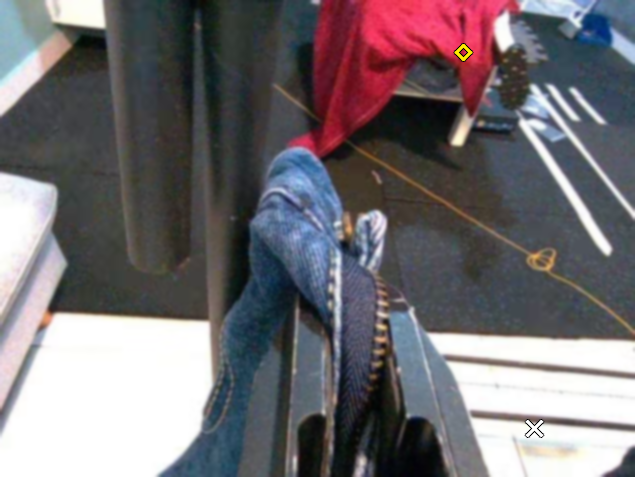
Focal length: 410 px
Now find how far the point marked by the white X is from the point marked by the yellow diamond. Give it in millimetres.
~936 mm

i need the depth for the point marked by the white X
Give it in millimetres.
~841 mm

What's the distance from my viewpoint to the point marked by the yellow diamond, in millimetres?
~1103 mm

